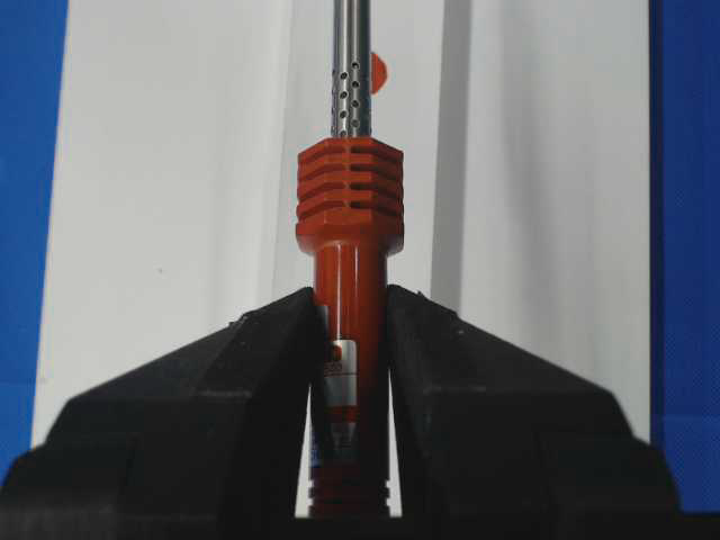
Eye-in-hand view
the spot at [124, 414] depth from viewpoint (centimetres): 8.0
camera depth of the spot at [224, 75] (centimetres): 28.2
the soldering iron distance from viewpoint (centimetres): 15.1
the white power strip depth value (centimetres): Not in frame.
